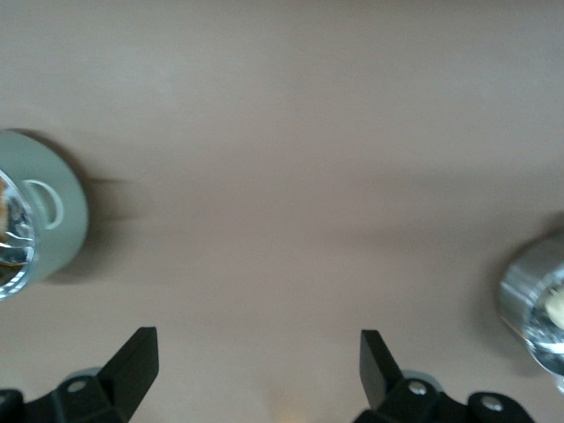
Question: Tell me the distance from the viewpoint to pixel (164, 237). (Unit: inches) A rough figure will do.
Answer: I'd say 24 inches.

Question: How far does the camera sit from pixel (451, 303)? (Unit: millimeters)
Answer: Close to 608 millimeters.

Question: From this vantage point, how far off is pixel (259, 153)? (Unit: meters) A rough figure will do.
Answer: Approximately 0.55 meters.

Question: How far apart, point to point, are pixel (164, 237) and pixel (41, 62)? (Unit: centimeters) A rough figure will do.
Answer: Roughly 33 centimeters.

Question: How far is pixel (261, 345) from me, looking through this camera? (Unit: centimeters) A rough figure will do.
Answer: It's 66 centimeters away.

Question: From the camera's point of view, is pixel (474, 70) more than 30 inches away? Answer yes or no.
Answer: No.

